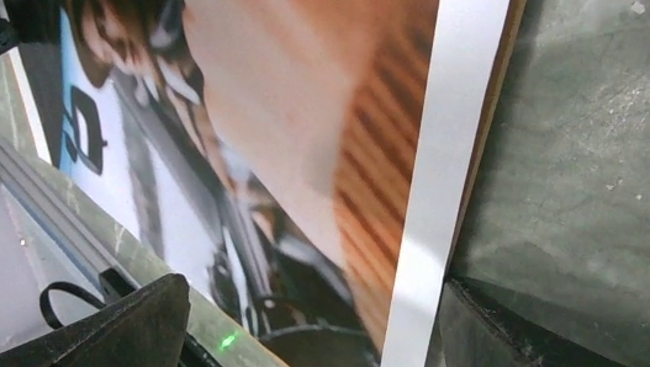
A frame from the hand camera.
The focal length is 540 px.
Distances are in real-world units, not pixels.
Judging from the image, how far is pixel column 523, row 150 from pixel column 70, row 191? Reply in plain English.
Estimated: 33.7 cm.
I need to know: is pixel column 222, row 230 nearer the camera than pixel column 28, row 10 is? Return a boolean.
True
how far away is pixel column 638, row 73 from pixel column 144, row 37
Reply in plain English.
~16.9 cm
